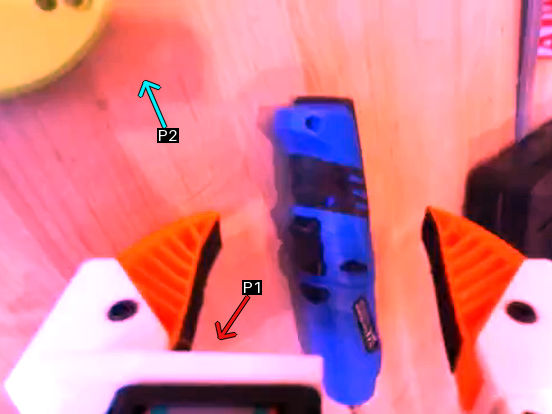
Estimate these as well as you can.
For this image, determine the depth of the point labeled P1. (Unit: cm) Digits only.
23.7
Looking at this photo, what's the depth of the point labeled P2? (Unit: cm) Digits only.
17.0
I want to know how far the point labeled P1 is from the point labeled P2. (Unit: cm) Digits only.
14.0
